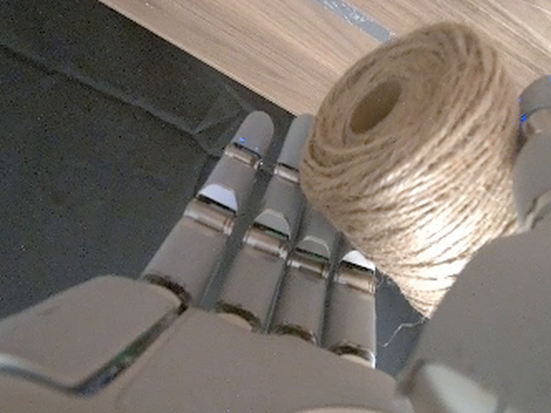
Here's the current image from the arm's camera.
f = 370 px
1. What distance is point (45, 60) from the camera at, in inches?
Point (45, 60) lies at roughly 22.7 inches from the camera.
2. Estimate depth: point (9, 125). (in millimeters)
Measured from the camera, point (9, 125) is 569 millimeters away.
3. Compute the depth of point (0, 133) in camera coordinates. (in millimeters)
The distance between the lens and point (0, 133) is 568 millimeters.
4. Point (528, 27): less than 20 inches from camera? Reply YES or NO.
YES
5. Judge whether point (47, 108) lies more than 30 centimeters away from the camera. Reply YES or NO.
YES
